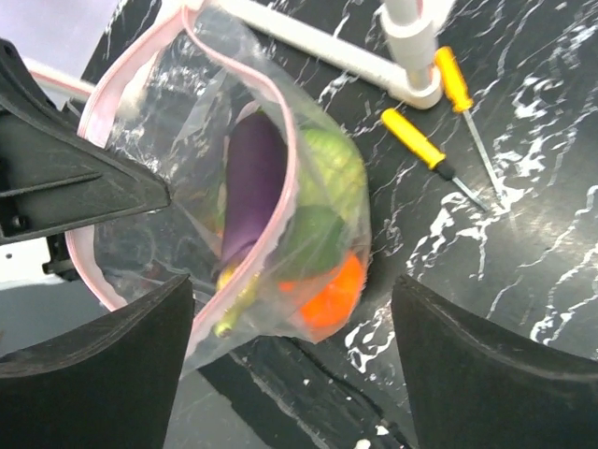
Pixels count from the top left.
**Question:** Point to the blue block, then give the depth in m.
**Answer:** I don't see the blue block anywhere in the frame.

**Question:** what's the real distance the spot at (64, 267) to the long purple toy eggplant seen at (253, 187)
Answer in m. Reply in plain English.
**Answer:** I get 0.287 m.

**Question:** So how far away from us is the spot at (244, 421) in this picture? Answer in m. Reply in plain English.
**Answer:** 0.496 m from the camera.

